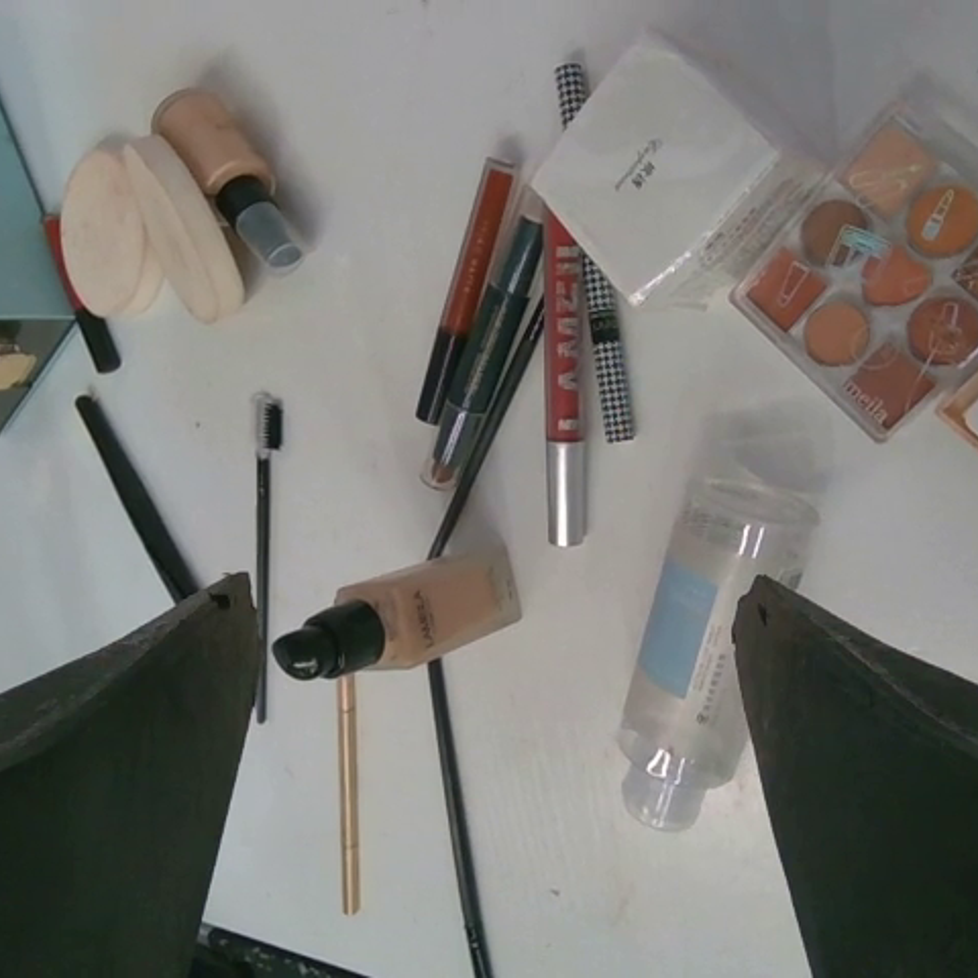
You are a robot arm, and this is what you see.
If the photo were a map with north at the top, would the wooden pencil at pixel x=347, y=795 be north of the spoolie?
A) no
B) yes
=> A
If the camera's far clipping plane were pulled steadily inward, which of the wooden pencil at pixel x=347, y=795 or the reddish-pan palette would get clipped first?
A) the wooden pencil
B) the reddish-pan palette
=> A
To close up the packing gap between the gripper and the spoolie, which direction should the spoolie be pushed, as seen from the camera, right or left?
A) left
B) right
=> B
If y grows downward from the top of the photo, does the reddish-pan palette have a smaller y than the tan foundation bottle at pixel x=420, y=610?
A) no
B) yes
=> B
To slide the spoolie away from the centre of the photo, which side of it should I push, right or left?
A) left
B) right
=> B
If the wooden pencil at pixel x=347, y=795 and the reddish-pan palette were slid sideways until both sat on one line of sight from the camera, which would be hidden behind the other, the wooden pencil at pixel x=347, y=795 or the reddish-pan palette?
A) the wooden pencil
B) the reddish-pan palette
=> A
